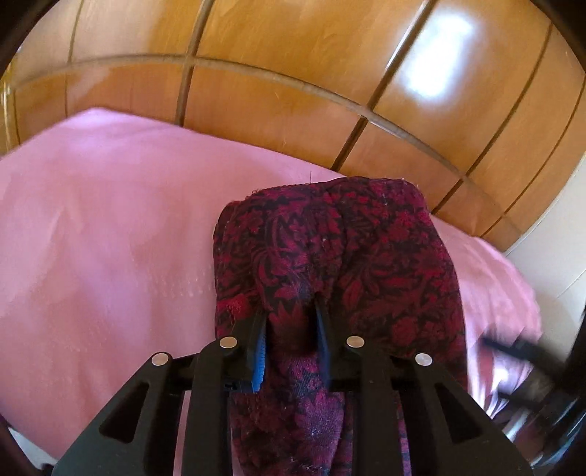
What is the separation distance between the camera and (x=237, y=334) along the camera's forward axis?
0.276 ft

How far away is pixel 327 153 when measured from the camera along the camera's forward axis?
0.481 m

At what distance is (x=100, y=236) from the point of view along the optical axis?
17.1 centimetres

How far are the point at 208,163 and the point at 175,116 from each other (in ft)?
0.676

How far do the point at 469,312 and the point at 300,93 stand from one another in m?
0.550

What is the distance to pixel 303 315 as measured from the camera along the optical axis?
108 mm

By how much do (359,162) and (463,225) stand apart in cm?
52.8

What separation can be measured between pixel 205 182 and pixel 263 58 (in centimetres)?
27.5

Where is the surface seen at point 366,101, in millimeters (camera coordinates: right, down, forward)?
(154, -304, 386)

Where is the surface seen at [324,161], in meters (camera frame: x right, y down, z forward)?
(0.072, -0.196, 0.498)

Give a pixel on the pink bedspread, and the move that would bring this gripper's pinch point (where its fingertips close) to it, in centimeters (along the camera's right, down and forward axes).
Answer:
[110,227], offset (-19.8, -5.5, 5.2)

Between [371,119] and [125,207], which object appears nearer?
[125,207]

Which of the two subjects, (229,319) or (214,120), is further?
(214,120)

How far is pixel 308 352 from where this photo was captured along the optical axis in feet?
0.342

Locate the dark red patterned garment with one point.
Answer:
(351,263)

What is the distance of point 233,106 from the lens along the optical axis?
382 millimetres

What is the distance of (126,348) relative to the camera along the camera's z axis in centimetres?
12.8

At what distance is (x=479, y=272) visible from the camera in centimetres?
43.3

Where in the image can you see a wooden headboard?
(278, 106)
